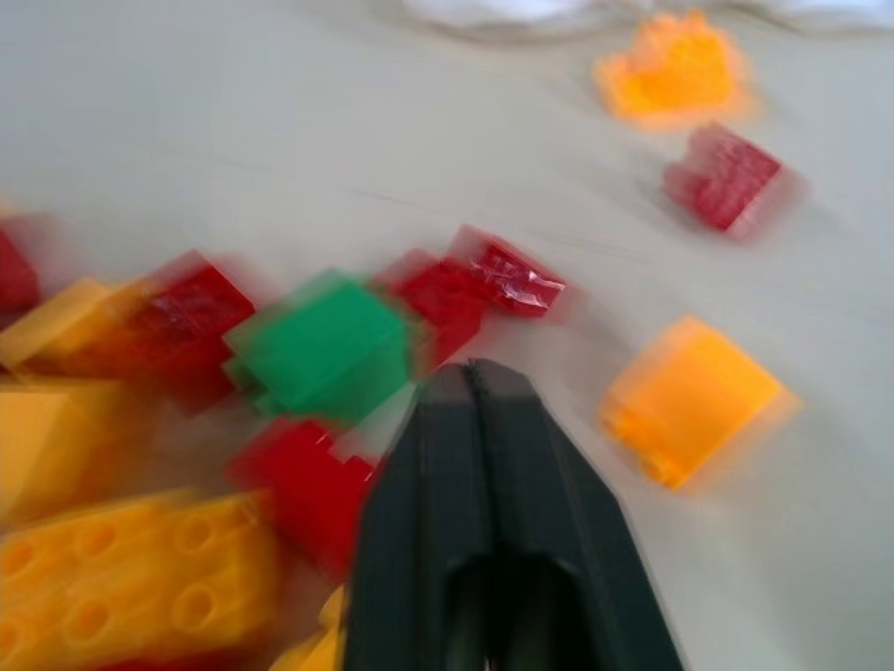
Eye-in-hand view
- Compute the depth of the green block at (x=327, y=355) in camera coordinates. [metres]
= 0.144
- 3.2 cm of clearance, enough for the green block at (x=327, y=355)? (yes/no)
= No
